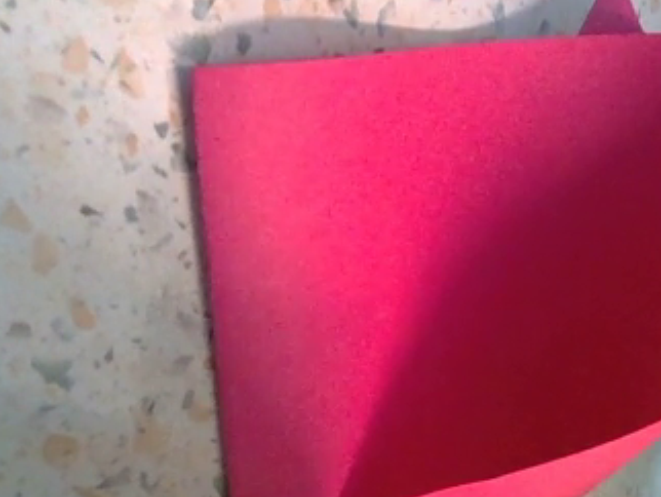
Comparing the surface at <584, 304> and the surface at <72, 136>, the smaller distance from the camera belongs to the surface at <72, 136>.
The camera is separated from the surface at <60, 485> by 6.6 cm.
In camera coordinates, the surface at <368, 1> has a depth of 8.3 cm.
